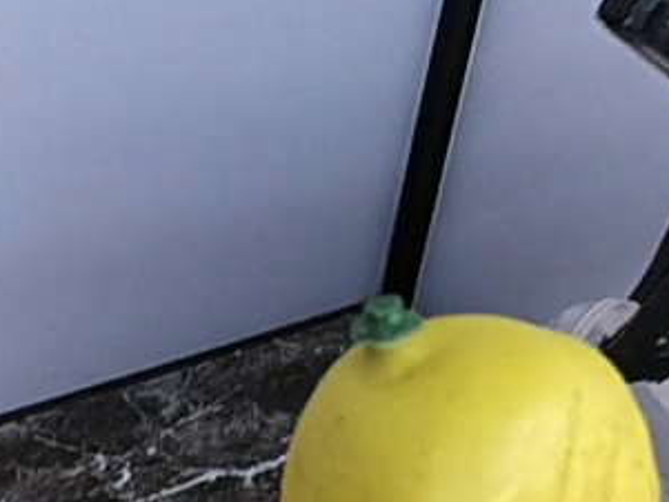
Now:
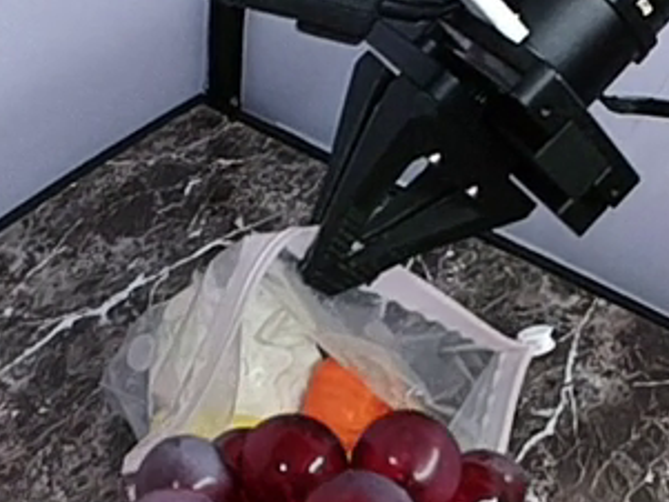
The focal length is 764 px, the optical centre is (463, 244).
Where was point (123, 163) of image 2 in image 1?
[290, 344]
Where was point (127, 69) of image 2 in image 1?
[310, 258]
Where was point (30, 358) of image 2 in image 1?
[165, 499]
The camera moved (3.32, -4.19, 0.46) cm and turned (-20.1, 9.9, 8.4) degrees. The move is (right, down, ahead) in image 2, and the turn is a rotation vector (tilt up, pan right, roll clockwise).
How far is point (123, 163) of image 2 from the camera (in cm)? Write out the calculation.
Same point in image 1: (290, 344)
Lens distortion: too large to triangulate
Depth ≈ 69.1 cm
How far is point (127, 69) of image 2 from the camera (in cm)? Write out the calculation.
Same point in image 1: (310, 258)
Lens distortion: too large to triangulate
Depth ≈ 70.9 cm
